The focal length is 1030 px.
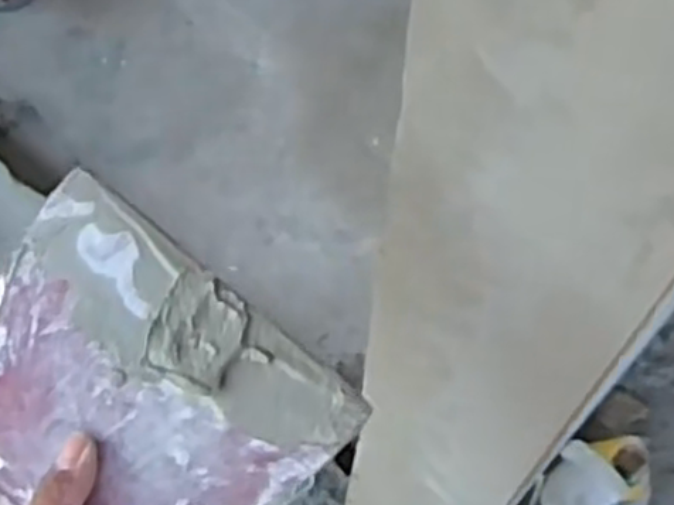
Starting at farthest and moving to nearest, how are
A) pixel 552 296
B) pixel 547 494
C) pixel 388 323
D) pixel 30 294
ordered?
pixel 547 494 → pixel 388 323 → pixel 552 296 → pixel 30 294

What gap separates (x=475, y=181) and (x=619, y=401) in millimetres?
1885

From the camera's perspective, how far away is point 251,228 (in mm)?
2503

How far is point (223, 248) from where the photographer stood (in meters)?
2.468

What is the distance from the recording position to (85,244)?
0.462m

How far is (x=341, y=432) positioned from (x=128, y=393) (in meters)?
0.097

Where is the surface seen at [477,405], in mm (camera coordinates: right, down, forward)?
(103, 112, 756)

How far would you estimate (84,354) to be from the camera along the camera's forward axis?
1.497ft

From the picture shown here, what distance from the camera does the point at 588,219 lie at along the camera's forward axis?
483mm

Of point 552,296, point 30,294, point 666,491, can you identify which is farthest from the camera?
point 666,491

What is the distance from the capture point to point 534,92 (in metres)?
0.438

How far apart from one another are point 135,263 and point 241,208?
2.042m

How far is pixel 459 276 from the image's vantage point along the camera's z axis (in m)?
0.623

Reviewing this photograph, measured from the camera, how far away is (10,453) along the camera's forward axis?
451 mm

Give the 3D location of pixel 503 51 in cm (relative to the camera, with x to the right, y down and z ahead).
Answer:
(7.0, -8.5, 43.1)

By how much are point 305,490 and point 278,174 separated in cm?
102.8

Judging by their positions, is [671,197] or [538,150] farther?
[538,150]

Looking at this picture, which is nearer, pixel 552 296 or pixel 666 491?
pixel 552 296

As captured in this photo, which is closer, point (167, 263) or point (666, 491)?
point (167, 263)

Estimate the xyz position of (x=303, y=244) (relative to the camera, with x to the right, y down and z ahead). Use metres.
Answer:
(-0.087, -0.022, 2.667)

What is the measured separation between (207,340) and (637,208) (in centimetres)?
19.6

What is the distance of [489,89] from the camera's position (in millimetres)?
458

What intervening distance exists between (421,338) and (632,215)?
29.5cm
